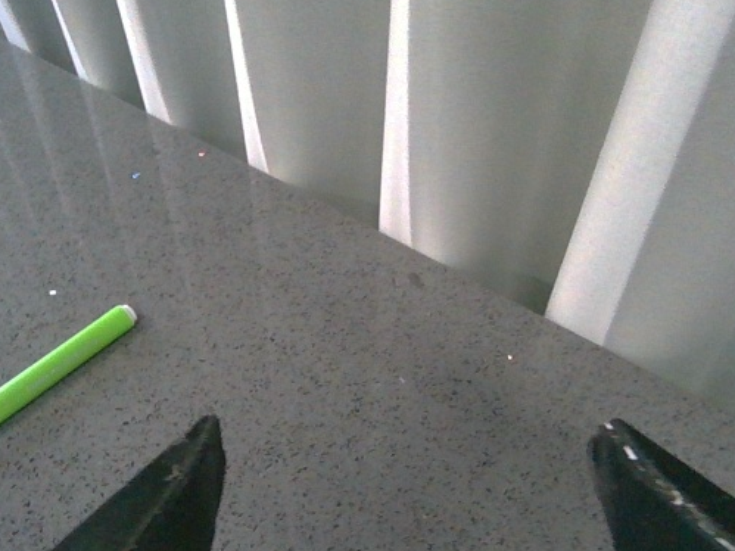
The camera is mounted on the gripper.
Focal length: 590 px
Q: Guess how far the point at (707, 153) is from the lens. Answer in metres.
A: Around 0.261 m.
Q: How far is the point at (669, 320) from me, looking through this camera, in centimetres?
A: Estimated at 33.7 cm.
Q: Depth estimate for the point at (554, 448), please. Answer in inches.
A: Looks like 11.7 in.
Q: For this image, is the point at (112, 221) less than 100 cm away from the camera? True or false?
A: True
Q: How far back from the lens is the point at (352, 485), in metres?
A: Around 0.280 m.
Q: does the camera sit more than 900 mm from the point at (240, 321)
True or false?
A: False
